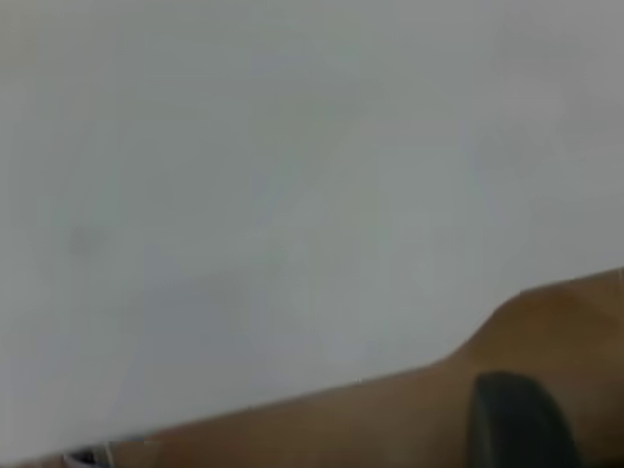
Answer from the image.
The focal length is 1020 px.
Input: How far does the spot at pixel (10, 254) lie from the point of view of this shot?
Output: 49.3cm, roughly.
Input: how far the spot at pixel (289, 388) from the spot at pixel (10, 254)
Output: approx 14.9cm
Input: Not the pixel distance, the real one: how far is the spot at pixel (161, 338) from the spot at pixel (94, 212)?
Output: Straight line: 7.0cm.
Input: What's the length of the vector from the spot at pixel (232, 61) to the spot at pixel (324, 363)?
Output: 15.7cm or so.
Input: What's the distance to the spot at pixel (161, 338) from the camera position?
Output: I'd say 49.1cm.
Input: Where along the depth axis is the spot at pixel (62, 343), counting from the camera?
Output: Roughly 48.8cm from the viewpoint.
Input: depth of the spot at pixel (94, 212)
Output: The camera is 49.8cm from the spot at pixel (94, 212).
Input: the depth at the spot at pixel (324, 363)?
Output: The depth is 49.3cm.
